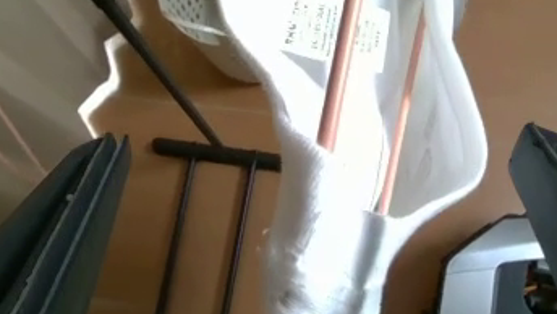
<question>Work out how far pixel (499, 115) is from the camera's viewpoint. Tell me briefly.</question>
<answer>The range from the camera to pixel (499, 115) is 1.32 m.</answer>
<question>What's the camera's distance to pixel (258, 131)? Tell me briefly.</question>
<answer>Pixel (258, 131) is at a depth of 1.44 m.</answer>
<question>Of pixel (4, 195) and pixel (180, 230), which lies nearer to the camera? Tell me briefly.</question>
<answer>Between pixel (4, 195) and pixel (180, 230), the one closer to the camera is pixel (4, 195).</answer>
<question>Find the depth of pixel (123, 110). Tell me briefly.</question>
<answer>Relative to the camera, pixel (123, 110) sits at a depth of 1.52 m.</answer>
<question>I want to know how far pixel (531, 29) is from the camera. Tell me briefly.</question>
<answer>From where the picture was taken, pixel (531, 29) is about 1.37 m away.</answer>
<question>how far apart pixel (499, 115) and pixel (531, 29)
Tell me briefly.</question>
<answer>The distance separating pixel (499, 115) and pixel (531, 29) is roughly 0.25 m.</answer>
